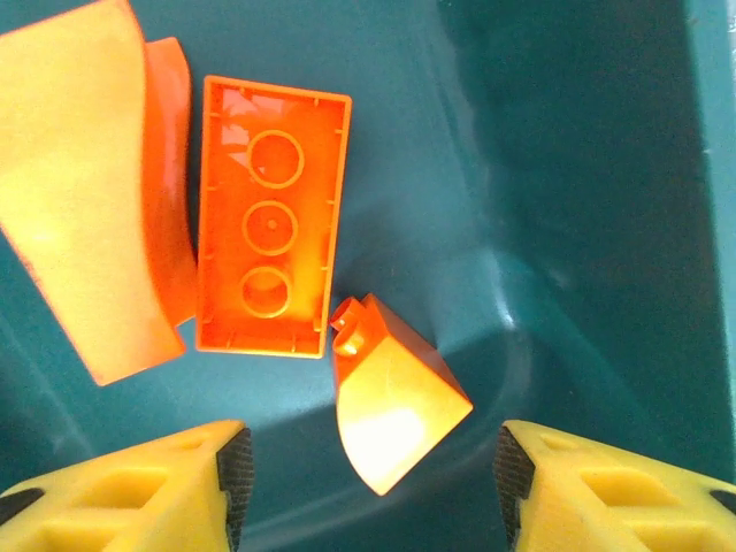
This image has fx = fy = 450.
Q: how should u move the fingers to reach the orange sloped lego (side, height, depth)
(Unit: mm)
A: 5 millimeters to the right, 1 millimeter up and 10 millimeters forward
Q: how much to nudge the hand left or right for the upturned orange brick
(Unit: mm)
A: 24 millimeters to the left
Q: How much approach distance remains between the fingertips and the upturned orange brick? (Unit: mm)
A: about 30 millimeters
